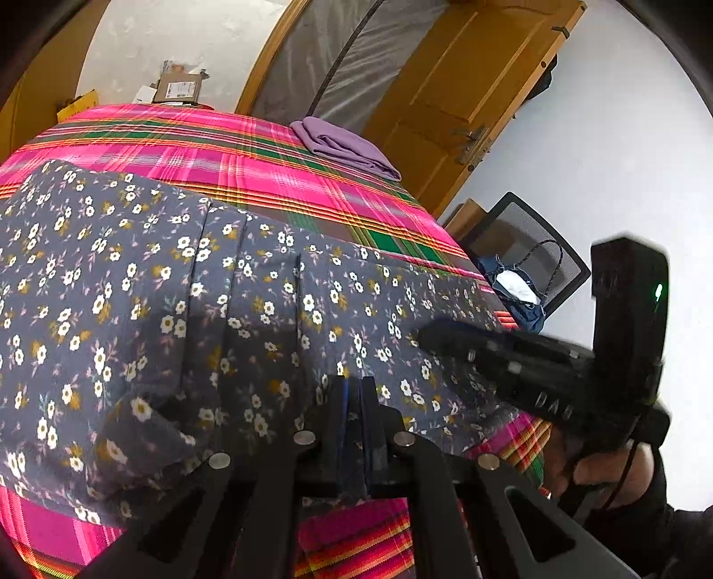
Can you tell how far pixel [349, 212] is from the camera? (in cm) Roughly 31.2 centimeters.
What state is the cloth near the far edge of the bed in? Neatly folded
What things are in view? A floral garment on a plaid-covered bed, a folded cloth, a wooden door, a chair with a bag on it, a small cardboard box, and a hand holding a black device.
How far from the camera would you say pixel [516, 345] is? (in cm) Roughly 17.3 centimeters.
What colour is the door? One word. Brown
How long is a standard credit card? A standard credit card is about 8.6 cm long.
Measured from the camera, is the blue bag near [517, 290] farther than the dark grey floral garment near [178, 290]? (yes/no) Yes.
